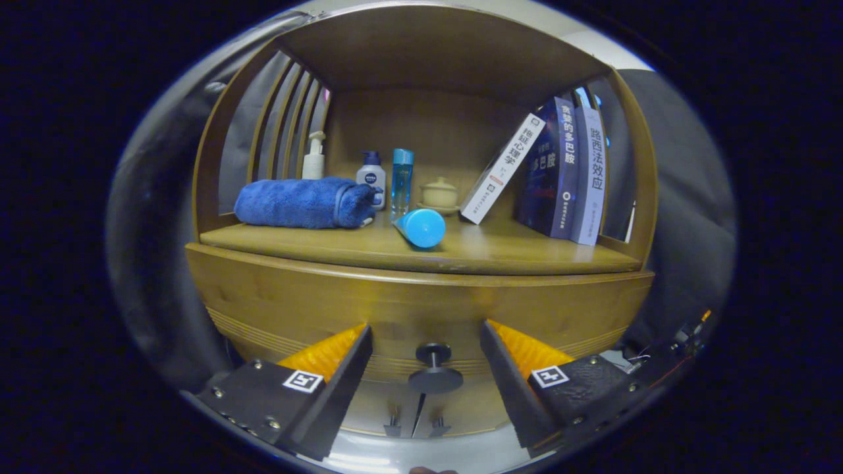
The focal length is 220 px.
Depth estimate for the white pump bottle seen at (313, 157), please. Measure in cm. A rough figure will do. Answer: Depth: 36 centimeters.
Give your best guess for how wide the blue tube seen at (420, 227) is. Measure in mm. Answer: My estimate is 34 millimeters.
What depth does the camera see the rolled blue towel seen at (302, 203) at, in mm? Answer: 198 millimeters.
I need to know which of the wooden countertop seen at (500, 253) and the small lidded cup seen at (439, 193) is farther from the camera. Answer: Probably the small lidded cup.
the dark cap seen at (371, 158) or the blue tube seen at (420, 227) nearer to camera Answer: That's the blue tube.
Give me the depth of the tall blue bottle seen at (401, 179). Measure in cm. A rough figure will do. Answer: Its depth is about 40 centimeters.
